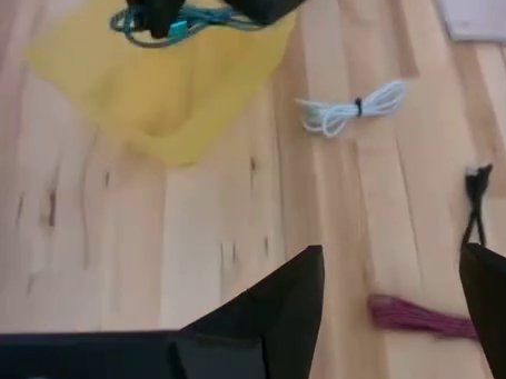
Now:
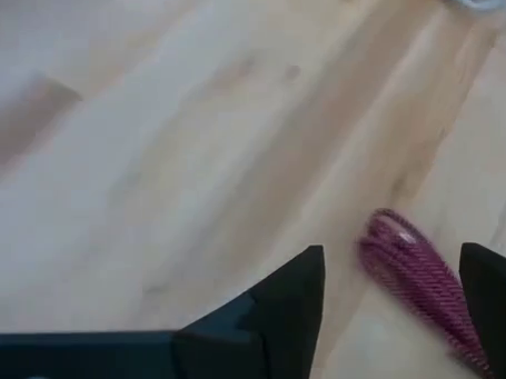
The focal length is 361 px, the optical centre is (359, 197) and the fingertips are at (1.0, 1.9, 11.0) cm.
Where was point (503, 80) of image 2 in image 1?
[375, 170]
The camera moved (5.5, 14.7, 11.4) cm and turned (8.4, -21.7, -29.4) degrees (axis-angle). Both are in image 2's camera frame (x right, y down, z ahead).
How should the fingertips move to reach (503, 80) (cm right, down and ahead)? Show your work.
Match in image 1: (375, 170)
Lens distortion: small
With the camera's turn undone = (375, 170) rotated by (-8.4, 21.7, 29.4) degrees = (514, 271)
Shift in y = 271 − 80 = 191 px
Pixels from centre = 271 − 197 = 74 px
Depth = (focal length × move down − pixels from centre × move ahead) ÷ shift = (361 × 14.7 − 74 × 11.4) ÷ 191 = (5306.7 − 843.6) ÷ 191 = 4463.1 ÷ 191 = 23.4 cm
Right of the camera = (x − centre x) × depth ÷ focal length = (503 − 359) × 23.4 ÷ 361 = 9.3 cm
Down from the camera = (y − centre y) × depth ÷ focal length = (80 − 197) × 23.4 ÷ 361 = -7.6 cm
Offset = (right, down, depth) − fingertips = (9.3, -7.6, 23.4) − (1.0, 1.9, 11.0) = (8.3, -9.5, 12.4) cm
Would the fingertips close on that exact spot? no
